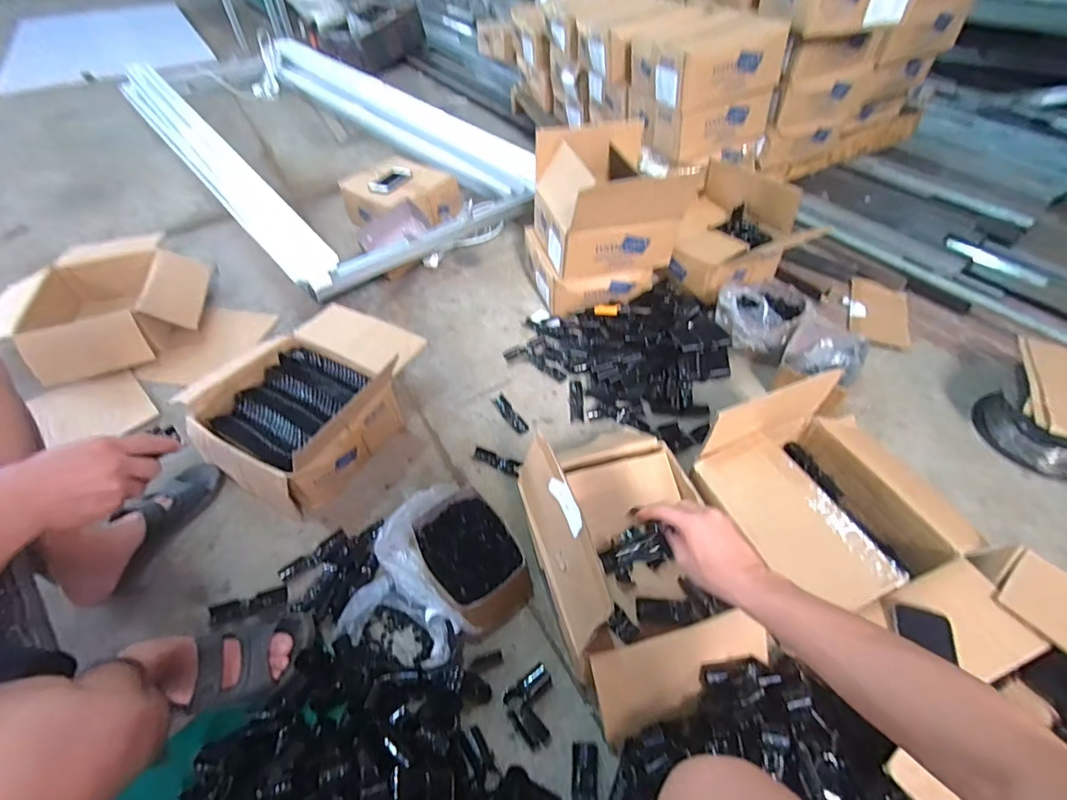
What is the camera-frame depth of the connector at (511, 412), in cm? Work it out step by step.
Edge pixels: (495, 396), (525, 433)
Physical span parallel to the image plane ≈ 11.3 cm
Span in pixels = sqrt((525 - 495)^2 + (433 - 396)^2) = 48 px
Focal length ≈ 490 px
Distance = focal length * physical span / span in pixels = 490 * 11.3 / 48 = 115.4 cm
